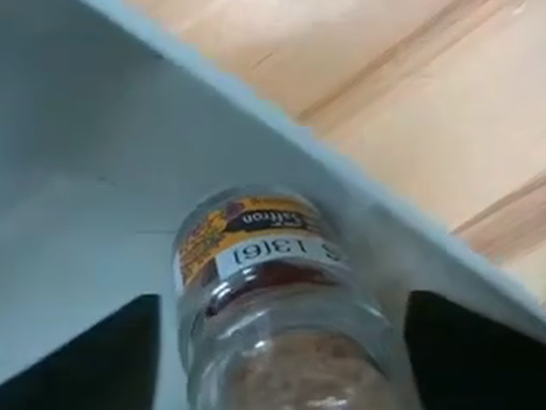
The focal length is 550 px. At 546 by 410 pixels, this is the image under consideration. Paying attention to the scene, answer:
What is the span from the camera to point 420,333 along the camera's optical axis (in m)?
0.101

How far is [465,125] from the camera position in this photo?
0.473ft

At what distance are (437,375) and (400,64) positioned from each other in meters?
0.074

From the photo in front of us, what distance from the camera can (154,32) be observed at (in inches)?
4.58

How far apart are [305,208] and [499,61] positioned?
0.063 m

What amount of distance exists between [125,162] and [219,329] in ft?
0.179

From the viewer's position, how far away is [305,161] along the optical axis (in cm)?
13.8

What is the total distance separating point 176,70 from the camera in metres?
0.121

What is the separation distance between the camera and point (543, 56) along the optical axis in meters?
0.141

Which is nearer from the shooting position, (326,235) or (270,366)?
(270,366)

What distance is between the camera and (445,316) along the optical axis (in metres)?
0.094

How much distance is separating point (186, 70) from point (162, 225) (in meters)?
0.039

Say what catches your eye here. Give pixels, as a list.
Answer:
- small glass spice jar [272, 331]

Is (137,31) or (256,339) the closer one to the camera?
(256,339)

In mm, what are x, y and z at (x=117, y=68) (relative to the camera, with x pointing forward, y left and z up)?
(118, 34, 30)

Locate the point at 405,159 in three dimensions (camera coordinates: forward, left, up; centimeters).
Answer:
(14.4, -3.4, 1.2)

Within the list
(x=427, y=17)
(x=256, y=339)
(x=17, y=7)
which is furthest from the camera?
(x=427, y=17)

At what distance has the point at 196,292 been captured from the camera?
0.330 feet
